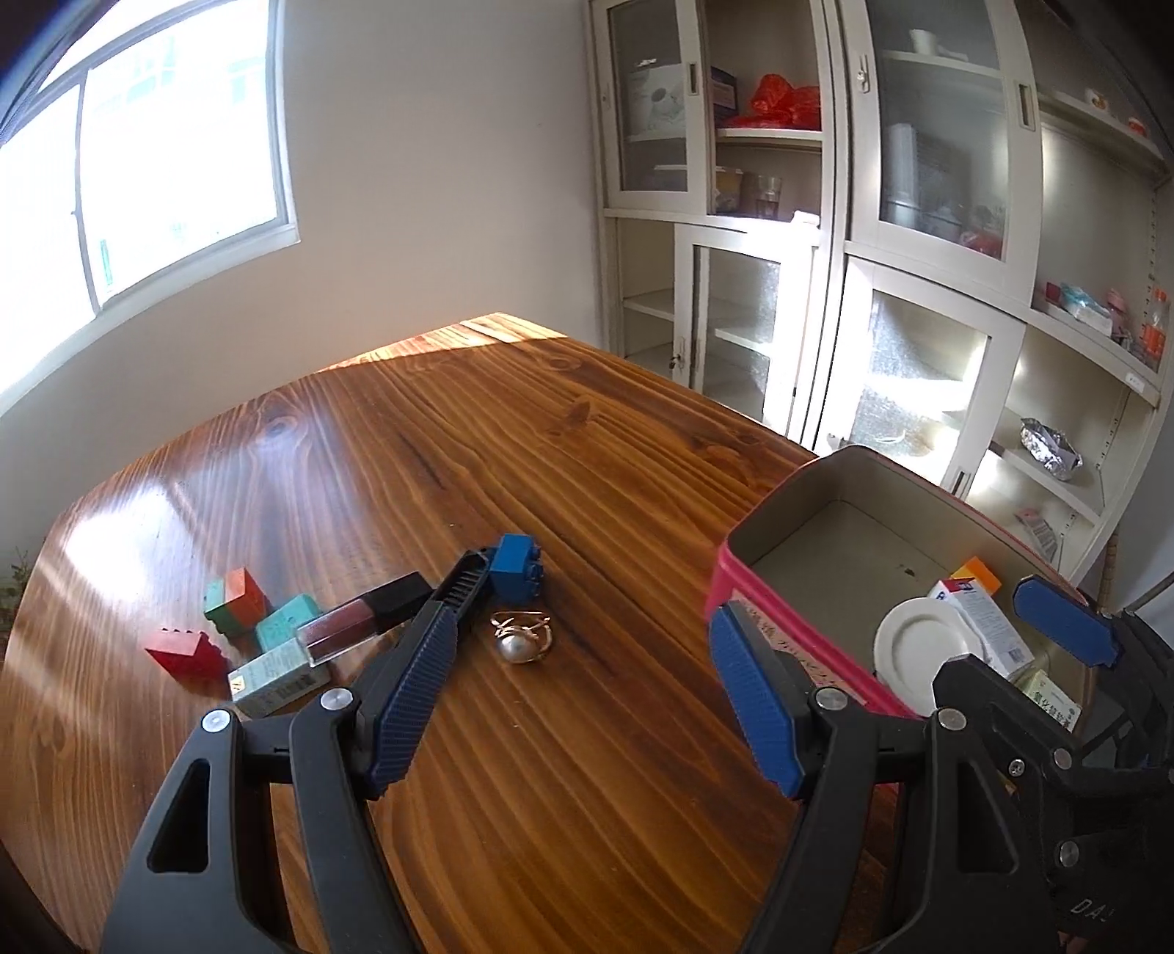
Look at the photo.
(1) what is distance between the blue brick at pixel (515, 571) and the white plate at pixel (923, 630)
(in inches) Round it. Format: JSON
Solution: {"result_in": 9}
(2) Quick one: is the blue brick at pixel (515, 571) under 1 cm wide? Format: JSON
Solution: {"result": false}
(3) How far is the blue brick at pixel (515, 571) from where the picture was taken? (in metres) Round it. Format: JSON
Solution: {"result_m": 0.25}
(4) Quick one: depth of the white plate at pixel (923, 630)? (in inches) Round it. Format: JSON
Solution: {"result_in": 7}
